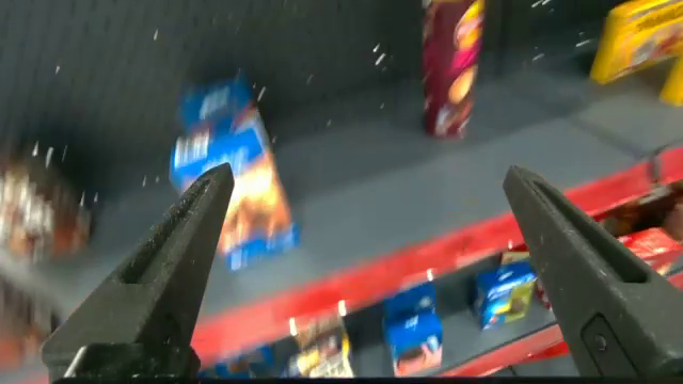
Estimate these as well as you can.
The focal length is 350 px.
1. How far from the camera would you say the standing chips can at column 454, row 64 is in cm?
41.9 cm
2. Where along the depth axis is the surface at column 330, row 274, counting from the camera in cm?
35.7 cm
3. How far does the camera sit from the surface at column 54, row 153 in cm?
46.4 cm
4. From this vantage point, how far off is the surface at column 392, row 323 in cm?
59.5 cm
5. Is the distance from the camera to the surface at column 569, row 42 smaller than the distance from the camera to the surface at column 459, row 282?
yep
6. From this vantage point, how far off is the surface at column 50, row 271 in cm?
43.3 cm
